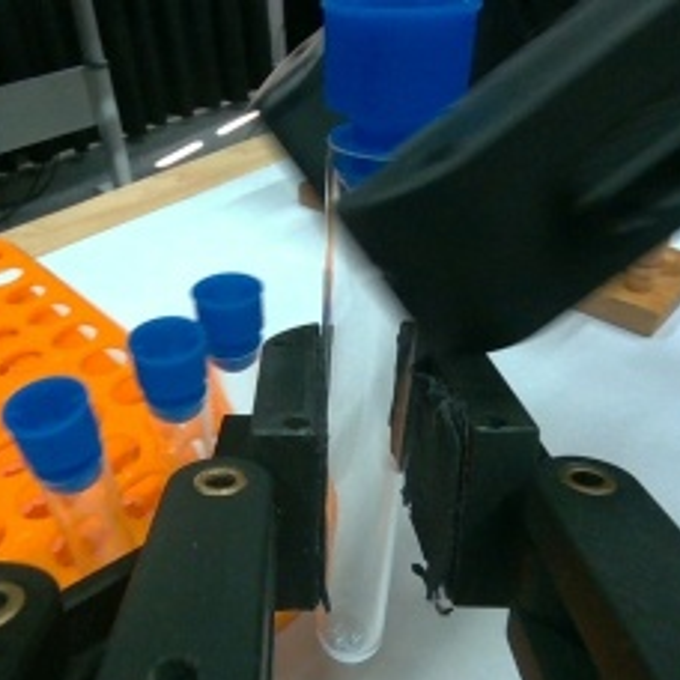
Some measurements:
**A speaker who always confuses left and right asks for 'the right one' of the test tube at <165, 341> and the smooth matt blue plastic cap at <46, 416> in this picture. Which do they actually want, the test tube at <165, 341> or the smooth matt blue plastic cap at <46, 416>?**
The smooth matt blue plastic cap.

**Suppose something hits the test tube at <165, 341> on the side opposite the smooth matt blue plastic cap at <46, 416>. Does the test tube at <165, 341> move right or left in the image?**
Left.

